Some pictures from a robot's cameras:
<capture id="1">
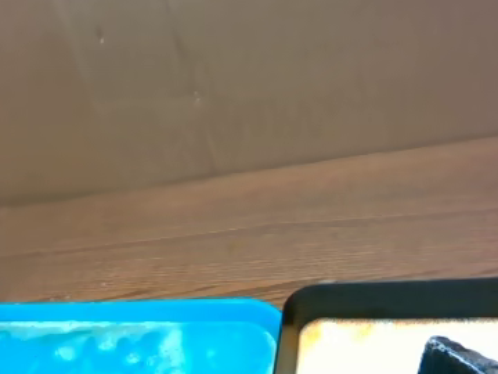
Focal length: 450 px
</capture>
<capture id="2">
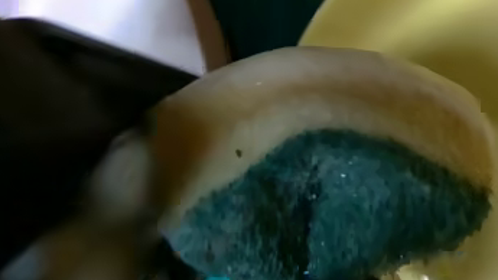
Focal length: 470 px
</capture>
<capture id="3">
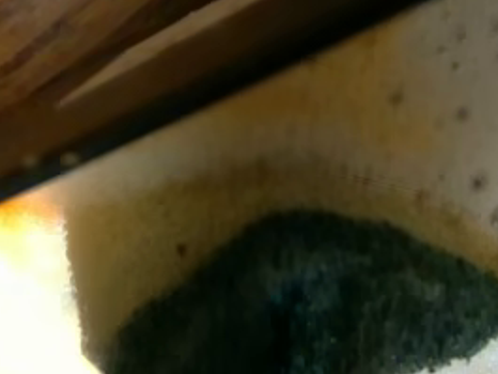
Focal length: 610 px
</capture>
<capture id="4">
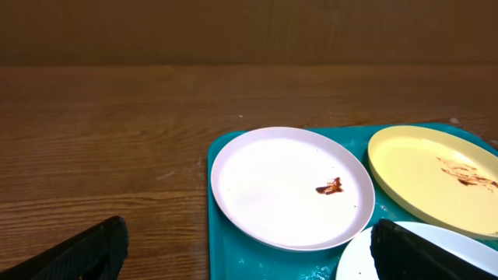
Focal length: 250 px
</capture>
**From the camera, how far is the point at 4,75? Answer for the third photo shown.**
83mm.

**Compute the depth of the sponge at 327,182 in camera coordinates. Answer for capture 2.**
78mm.

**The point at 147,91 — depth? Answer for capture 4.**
477mm.

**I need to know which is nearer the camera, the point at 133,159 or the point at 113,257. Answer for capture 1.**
The point at 113,257.

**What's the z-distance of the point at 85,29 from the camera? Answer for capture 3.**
76mm.

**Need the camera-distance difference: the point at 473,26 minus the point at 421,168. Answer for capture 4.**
283mm.

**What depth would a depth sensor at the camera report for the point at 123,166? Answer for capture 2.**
91mm.

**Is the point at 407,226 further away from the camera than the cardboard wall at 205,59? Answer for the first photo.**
No.

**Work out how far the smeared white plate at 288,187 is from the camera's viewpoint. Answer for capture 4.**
306mm.

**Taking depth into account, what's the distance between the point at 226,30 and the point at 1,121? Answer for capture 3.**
38mm.

